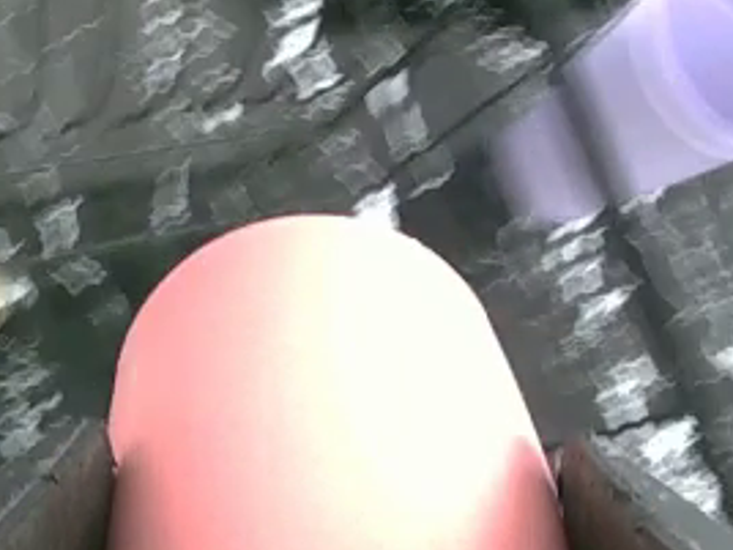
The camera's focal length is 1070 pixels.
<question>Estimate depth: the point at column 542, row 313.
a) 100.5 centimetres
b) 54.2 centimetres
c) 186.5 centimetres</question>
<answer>b)</answer>
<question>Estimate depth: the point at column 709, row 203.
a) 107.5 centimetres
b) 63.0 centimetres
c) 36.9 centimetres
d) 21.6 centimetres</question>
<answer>b)</answer>
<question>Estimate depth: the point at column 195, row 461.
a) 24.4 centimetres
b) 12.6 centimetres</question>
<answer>b)</answer>
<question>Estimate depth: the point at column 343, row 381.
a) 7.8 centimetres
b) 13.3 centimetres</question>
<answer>b)</answer>
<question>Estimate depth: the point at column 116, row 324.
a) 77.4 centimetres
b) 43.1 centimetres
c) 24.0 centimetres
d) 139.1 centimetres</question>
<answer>b)</answer>
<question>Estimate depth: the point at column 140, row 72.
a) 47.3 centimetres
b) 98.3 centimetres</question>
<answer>a)</answer>
